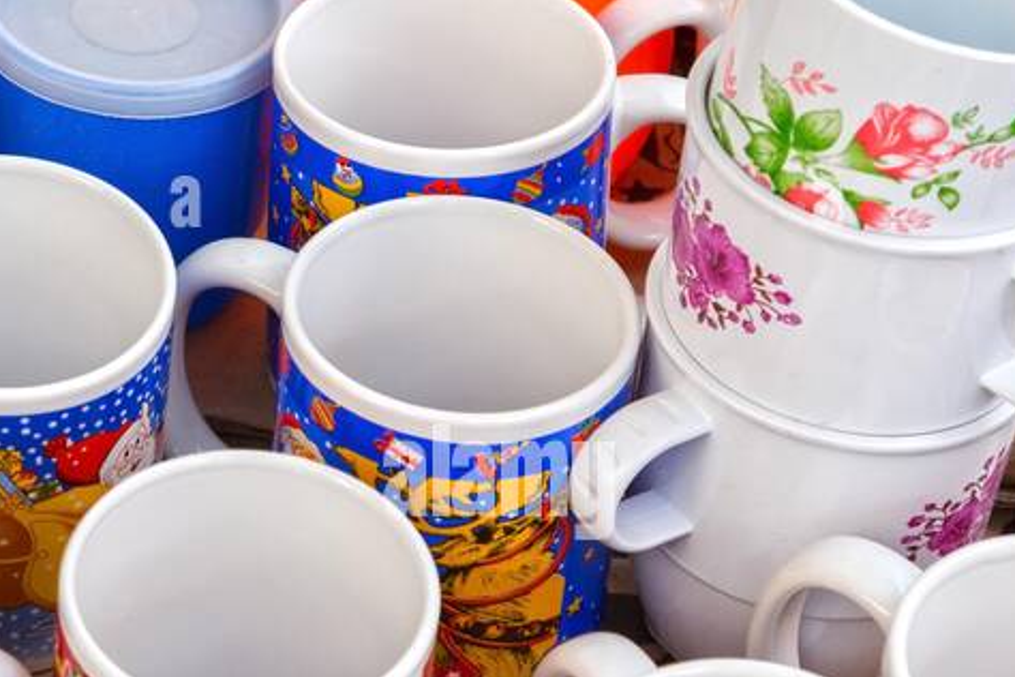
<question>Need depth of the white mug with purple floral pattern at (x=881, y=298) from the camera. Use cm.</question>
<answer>102.5</answer>
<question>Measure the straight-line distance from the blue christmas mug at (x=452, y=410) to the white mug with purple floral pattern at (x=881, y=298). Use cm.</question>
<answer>12.2</answer>
